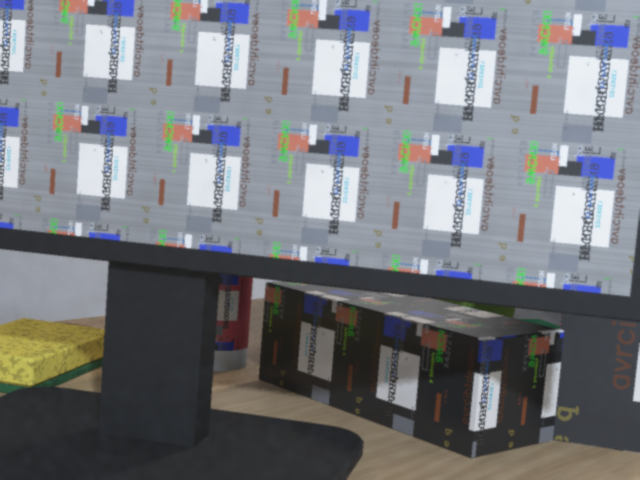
Q: Depth estimate for the box located at (x=415, y=365), please.
A) 147.8 centimetres B) 67.7 centimetres C) 31.0 centimetres
A: B
Q: Tell me the distance from the viewpoint to the sponge located at (x=46, y=353).
A) 101.1 centimetres B) 50.8 centimetres C) 36.0 centimetres D) 71.7 centimetres
A: D
Q: Work out how much farther the point at (x=331, y=295) lies from the camera than the point at (x=343, y=472) does.
A) 9.9 centimetres B) 17.3 centimetres C) 30.2 centimetres D) 5.7 centimetres
A: B
